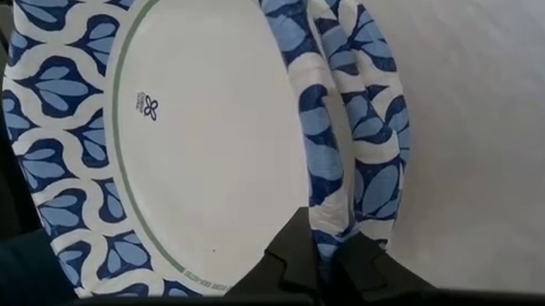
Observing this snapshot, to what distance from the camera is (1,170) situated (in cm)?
105.1

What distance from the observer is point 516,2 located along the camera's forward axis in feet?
0.385

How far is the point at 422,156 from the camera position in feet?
0.455

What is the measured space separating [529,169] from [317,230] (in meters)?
0.087

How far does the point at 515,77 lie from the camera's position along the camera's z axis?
4.71 inches

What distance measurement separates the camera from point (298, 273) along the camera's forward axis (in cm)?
6.4

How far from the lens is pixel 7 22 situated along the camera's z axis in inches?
91.42

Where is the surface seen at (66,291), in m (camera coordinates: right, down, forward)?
(-0.359, 0.241, 0.612)

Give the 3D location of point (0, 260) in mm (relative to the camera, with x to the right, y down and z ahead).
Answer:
(-463, 183, 600)

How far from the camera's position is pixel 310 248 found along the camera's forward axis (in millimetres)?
76

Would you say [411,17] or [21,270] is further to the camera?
[21,270]

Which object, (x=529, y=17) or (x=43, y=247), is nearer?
(x=529, y=17)

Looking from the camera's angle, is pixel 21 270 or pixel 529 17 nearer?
pixel 529 17

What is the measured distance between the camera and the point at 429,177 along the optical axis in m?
0.137

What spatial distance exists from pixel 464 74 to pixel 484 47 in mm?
10

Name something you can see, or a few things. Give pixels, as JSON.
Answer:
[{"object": "top blue-rimmed bowl", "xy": [197, 128]}]

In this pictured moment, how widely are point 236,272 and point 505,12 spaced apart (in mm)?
142
